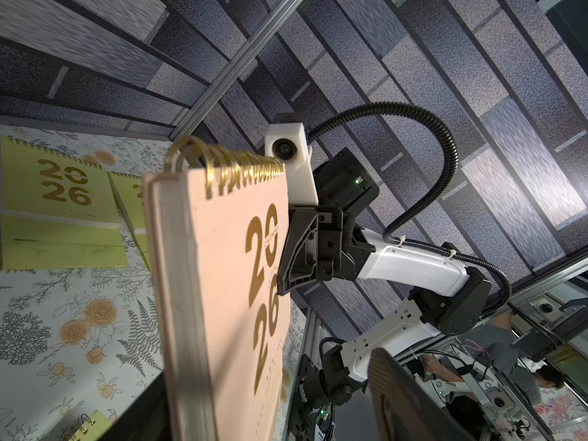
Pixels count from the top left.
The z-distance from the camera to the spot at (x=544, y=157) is 68.7 cm.
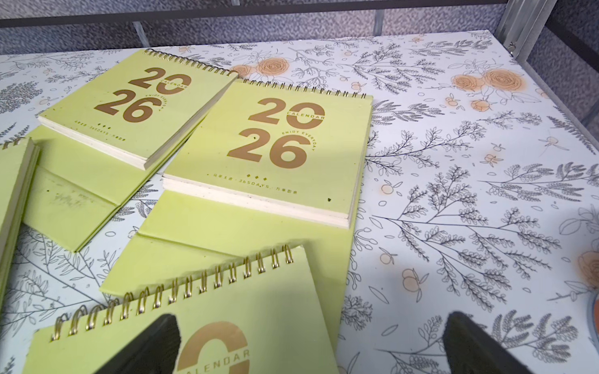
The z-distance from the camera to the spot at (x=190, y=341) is 14.6 cm.
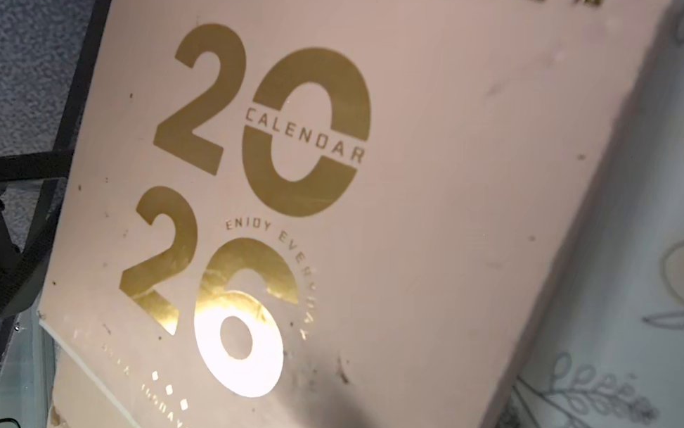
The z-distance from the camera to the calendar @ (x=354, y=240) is 10.6 cm.
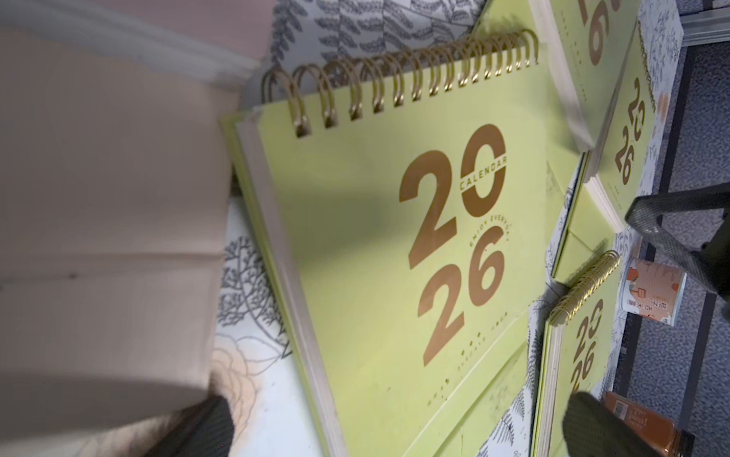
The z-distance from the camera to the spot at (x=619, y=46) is 23.8 cm.
